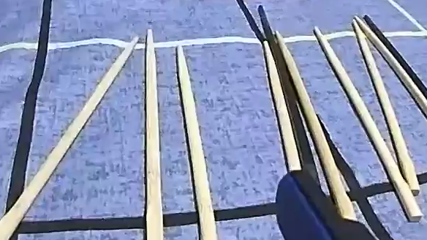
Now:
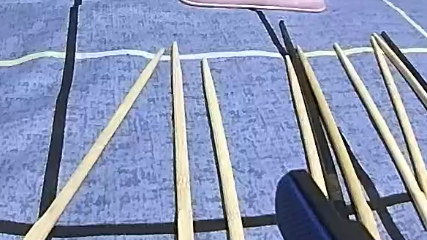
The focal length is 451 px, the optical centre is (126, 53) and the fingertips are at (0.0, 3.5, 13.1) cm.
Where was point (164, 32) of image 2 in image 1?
[138, 20]
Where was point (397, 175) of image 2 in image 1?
[379, 163]
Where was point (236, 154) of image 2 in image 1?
[209, 144]
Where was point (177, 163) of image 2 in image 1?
[148, 155]
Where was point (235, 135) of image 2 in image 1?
[208, 124]
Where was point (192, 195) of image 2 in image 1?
[163, 187]
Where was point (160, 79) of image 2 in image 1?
[133, 68]
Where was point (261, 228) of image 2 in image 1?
[234, 222]
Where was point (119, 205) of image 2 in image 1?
[86, 200]
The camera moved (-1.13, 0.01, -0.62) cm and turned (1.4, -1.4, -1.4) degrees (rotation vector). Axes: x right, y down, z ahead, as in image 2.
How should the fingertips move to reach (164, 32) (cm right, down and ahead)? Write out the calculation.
Same point in image 1: (138, 20)
Lens distortion: small
Without the rotation = (138, 20) rotated by (-1.4, 1.4, 1.4) degrees = (150, 31)
Parallax in x = 150 - 164 = -14 px
Pixels from centre = 150 - 126 = 24 px
Depth = (focal length * move right - pixels from centre * move ahead) / parallax = (451 * (-1.13) - 24 * (-0.62)) / (-14) = (-509.63 - (-14.88)) / (-14) = -494.75 / (-14) = 35.3 cm
Right of the camera = (x - centre x) * depth / focal length = (164 - 126) * 35.3 / 451 = 3.0 cm
Down from the camera = (y - centre y) * depth / focal length = (32 - 53) * 35.3 / 451 = -1.6 cm
From the fingertips = (right, down, depth) - fingertips = (3.0, -1.6, 35.3) - (0.0, 3.5, 13.1) = (3.0, -5.1, 22.2) cm
Would the fingertips close on that exact spot? no
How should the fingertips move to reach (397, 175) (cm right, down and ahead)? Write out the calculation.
Same point in image 1: (379, 163)
Lens distortion: too large to triangulate
Depth by eye ~ 20.9 cm
Right of the camera ~ 14.9 cm
Down from the camera ~ 6.7 cm
From the fingertips = (right, down, depth) - fingertips = (14.9, 6.7, 20.9) - (0.0, 3.5, 13.1) = (14.9, 3.2, 7.8) cm
Would the fingertips close on that exact spot? no
